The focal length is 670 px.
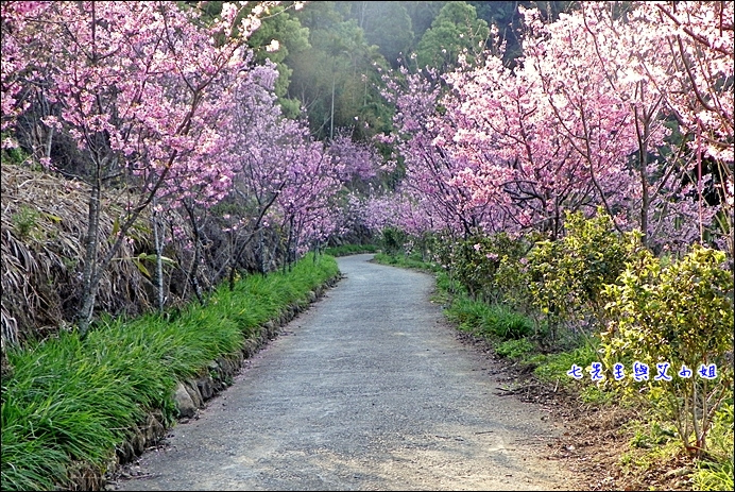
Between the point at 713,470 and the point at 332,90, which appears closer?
the point at 713,470

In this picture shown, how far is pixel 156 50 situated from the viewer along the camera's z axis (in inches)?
261

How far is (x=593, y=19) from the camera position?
6648 millimetres

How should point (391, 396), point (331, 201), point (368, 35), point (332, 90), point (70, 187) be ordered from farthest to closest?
point (368, 35) > point (332, 90) > point (331, 201) > point (70, 187) > point (391, 396)

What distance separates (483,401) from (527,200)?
358 centimetres

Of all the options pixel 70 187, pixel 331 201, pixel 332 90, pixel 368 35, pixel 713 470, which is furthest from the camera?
pixel 368 35

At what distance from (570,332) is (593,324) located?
32.8 inches

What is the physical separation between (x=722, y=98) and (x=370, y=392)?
3.85m

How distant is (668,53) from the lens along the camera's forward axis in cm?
655

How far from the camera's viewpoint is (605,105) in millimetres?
7422

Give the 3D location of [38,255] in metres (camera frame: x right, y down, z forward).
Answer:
(-3.07, 0.09, 6.24)

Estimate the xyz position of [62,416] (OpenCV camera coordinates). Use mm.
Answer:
(-1877, 1044, 4113)

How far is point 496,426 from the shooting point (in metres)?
5.26

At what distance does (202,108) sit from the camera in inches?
337

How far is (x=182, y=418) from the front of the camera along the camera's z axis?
5598 millimetres

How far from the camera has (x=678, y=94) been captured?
488 cm

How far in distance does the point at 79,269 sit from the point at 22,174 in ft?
5.83

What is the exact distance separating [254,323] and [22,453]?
561cm

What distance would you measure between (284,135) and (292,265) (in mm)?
3447

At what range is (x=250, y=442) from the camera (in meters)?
4.91

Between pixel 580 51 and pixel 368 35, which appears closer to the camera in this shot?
pixel 580 51

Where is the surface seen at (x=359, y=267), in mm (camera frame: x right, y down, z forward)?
(-311, 830, 26141)
